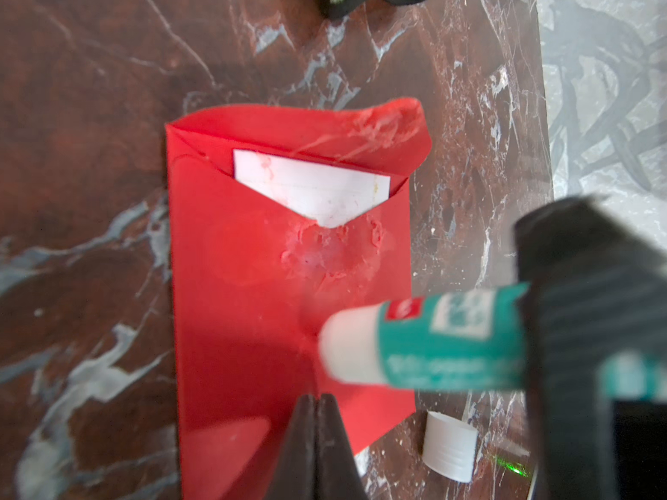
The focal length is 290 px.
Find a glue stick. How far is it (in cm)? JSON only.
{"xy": [420, 342], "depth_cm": 7.1}
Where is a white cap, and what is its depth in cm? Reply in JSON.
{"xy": [450, 449], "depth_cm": 13.9}
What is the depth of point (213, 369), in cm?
7.8
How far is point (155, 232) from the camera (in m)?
0.070
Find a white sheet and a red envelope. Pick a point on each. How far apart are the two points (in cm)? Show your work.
White sheet: at (313, 191), depth ≈ 10.1 cm
Red envelope: at (247, 302), depth ≈ 8.4 cm
Difference across the image ≈ 3.9 cm
Depth difference = 10.1 - 8.4 = 1.7 cm
Straight-line distance = sqrt(difference across the image^2 + depth difference^2) = sqrt(3.9^2 + 1.7^2) = 4.3 cm
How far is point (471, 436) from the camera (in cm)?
14.2
